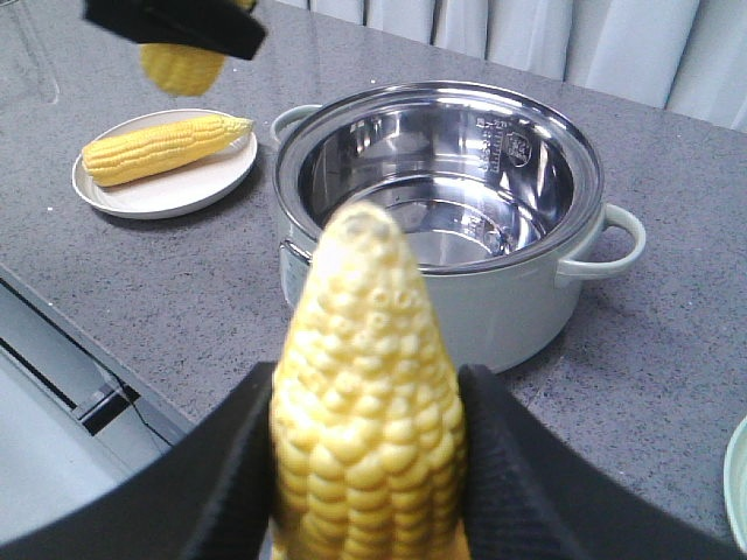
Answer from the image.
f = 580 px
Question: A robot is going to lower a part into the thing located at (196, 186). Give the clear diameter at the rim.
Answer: roughly 7.1 inches

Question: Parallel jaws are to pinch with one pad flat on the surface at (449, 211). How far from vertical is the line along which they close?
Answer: roughly 44 degrees

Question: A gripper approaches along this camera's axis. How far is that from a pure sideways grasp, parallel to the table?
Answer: roughly 46 degrees

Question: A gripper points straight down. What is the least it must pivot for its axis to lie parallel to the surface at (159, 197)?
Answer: roughly 89 degrees

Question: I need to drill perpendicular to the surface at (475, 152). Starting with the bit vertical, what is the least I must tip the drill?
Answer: roughly 78 degrees

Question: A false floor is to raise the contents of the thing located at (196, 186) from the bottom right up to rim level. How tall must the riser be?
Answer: roughly 0.8 inches

